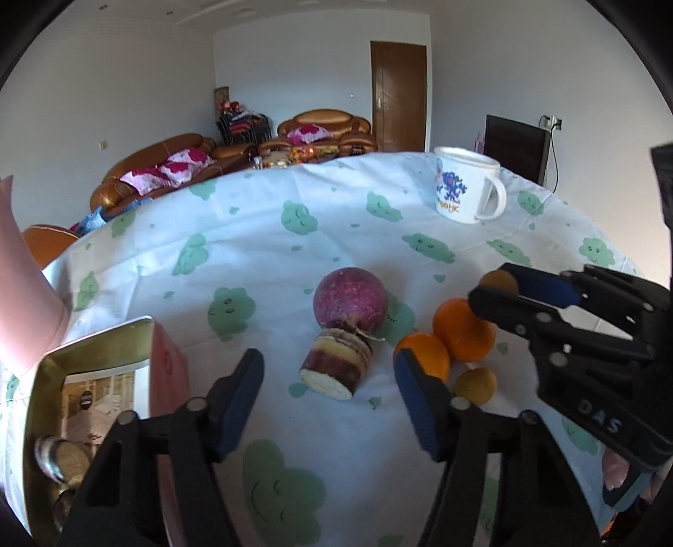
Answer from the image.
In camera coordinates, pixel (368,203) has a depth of 36.0 centimeters.
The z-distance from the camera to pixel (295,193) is 33.8 centimeters.
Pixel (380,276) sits 23.8 centimeters from the camera.
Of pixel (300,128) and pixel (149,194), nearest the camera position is pixel (149,194).
